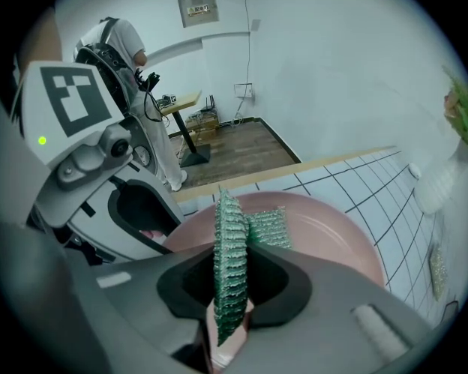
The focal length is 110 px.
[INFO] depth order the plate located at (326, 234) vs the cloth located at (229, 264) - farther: The plate.
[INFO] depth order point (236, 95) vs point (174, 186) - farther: Point (236, 95).
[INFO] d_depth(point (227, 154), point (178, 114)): 0.4 m.
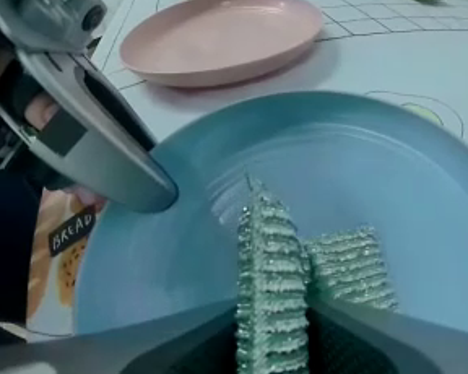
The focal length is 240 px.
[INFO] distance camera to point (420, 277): 0.1 m.
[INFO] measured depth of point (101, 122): 0.1 m.
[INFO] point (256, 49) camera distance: 0.3 m.
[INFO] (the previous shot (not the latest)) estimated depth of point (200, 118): 1.6 m.
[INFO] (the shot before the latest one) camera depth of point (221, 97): 1.5 m.
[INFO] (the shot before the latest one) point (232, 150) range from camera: 1.4 m.
